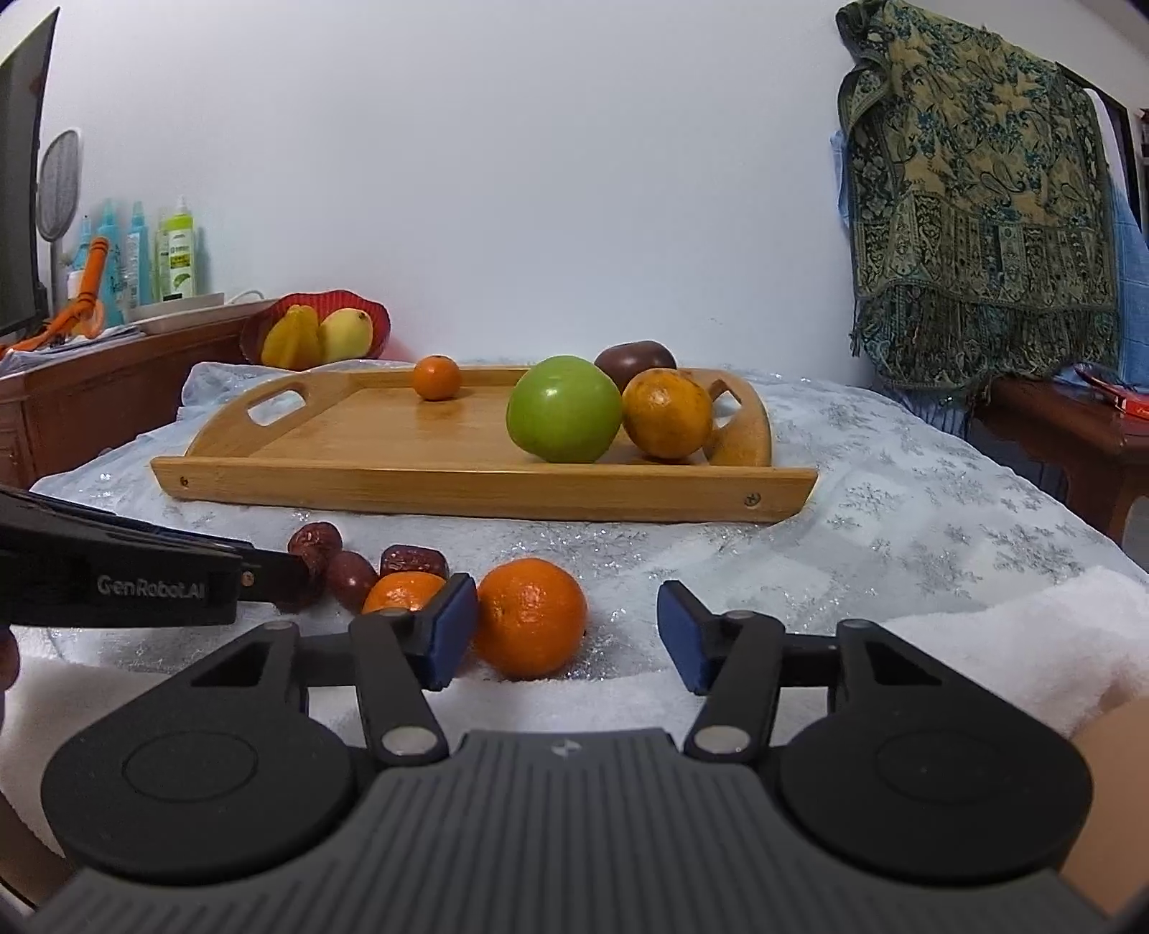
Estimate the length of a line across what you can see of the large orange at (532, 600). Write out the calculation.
Physical size ≈ 4.0 cm
Edges: (526, 678), (536, 558)
Apparent size = sqrt((536 - 526)^2 + (678 - 558)^2) = 120 px
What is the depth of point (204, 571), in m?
0.111
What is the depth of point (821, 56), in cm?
60.5
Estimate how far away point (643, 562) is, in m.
0.223
